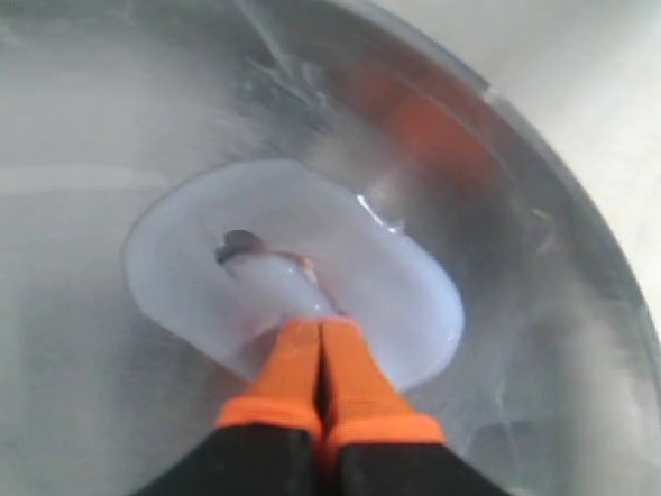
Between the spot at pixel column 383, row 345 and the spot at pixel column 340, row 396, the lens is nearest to the spot at pixel column 340, row 396.
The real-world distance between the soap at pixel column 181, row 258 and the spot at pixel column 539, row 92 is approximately 8.3 cm.
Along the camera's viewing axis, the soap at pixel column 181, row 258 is 11.5 cm out.
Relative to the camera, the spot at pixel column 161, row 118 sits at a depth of 10.3 cm.
